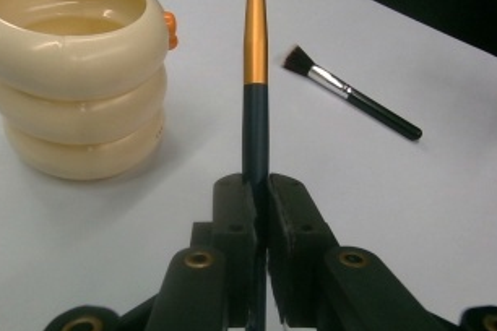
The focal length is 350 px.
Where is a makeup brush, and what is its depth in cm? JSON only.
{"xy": [299, 64], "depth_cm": 34.5}
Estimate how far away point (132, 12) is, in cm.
20.9
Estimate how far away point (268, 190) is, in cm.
9.0
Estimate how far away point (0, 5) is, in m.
0.179
